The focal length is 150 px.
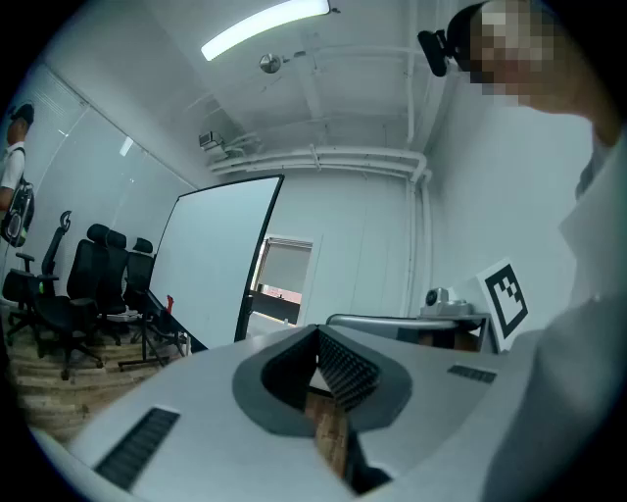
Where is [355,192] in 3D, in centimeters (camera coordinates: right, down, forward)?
(52.3, -73.7, 177.8)

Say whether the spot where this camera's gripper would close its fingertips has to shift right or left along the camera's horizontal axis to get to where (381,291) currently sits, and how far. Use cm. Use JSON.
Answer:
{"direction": "right", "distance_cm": 68.4}

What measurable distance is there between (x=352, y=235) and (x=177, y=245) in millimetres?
1610

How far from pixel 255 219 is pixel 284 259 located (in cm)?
131.0

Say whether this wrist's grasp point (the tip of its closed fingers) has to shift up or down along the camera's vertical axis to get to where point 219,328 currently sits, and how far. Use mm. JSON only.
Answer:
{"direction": "down", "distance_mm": 277}

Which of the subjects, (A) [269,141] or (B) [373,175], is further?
(A) [269,141]

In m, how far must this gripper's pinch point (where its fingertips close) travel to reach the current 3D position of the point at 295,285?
1.70

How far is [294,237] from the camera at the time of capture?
71.13 inches

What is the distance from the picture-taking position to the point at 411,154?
129.0 cm

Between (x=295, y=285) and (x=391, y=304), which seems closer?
(x=391, y=304)

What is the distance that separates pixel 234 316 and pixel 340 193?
5.805ft

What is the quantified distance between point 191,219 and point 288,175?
1654mm

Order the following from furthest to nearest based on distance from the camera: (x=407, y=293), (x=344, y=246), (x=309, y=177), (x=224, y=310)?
(x=309, y=177)
(x=344, y=246)
(x=407, y=293)
(x=224, y=310)

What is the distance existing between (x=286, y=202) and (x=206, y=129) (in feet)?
6.53

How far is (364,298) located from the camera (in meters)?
1.44

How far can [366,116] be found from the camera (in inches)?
60.08

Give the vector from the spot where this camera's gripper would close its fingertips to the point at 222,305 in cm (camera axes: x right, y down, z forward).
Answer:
(-39.1, 17.8, 43.3)

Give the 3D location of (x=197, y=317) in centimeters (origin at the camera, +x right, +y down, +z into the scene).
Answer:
(-57.0, 32.7, 57.7)

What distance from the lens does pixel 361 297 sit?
4.738 ft

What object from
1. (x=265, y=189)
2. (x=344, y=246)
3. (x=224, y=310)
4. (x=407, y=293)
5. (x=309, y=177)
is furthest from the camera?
(x=309, y=177)

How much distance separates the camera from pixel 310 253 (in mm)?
1809

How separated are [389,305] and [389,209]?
1090mm

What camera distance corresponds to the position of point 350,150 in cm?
148.4

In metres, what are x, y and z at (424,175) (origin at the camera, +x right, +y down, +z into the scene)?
(1.369, -0.923, 1.468)

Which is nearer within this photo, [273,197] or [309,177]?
[273,197]

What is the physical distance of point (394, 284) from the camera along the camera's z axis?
4.579 ft

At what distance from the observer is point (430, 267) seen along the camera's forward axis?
51.17 inches
